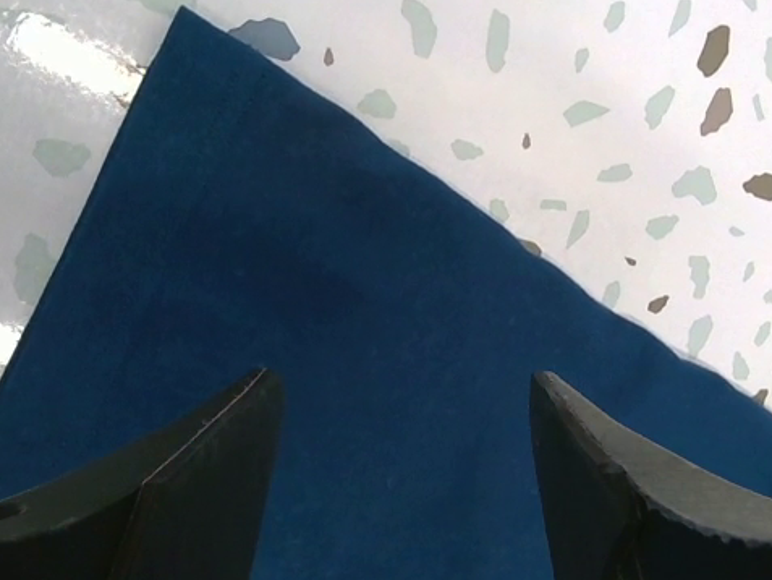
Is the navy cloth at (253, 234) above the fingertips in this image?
Yes.
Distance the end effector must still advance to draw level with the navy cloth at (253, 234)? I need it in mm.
57 millimeters.
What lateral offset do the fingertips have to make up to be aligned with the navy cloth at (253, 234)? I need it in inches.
Left by 1.9 inches.
